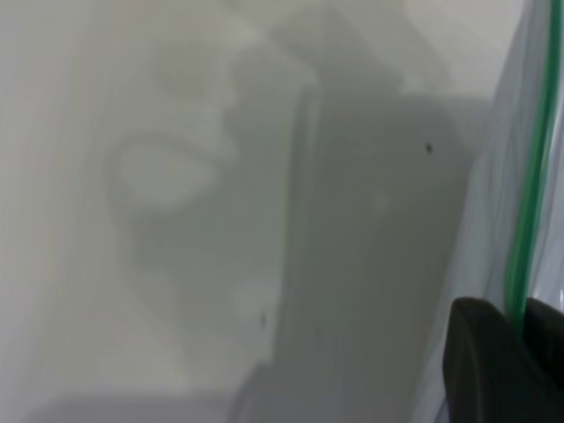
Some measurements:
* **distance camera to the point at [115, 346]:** 10 inches
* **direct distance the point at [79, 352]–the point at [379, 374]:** 6 inches
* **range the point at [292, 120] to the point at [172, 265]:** 4 inches
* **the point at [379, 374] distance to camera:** 11 inches
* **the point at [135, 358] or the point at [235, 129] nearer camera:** The point at [135, 358]
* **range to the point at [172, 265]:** 10 inches
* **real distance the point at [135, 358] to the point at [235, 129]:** 5 inches
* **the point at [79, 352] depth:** 9 inches
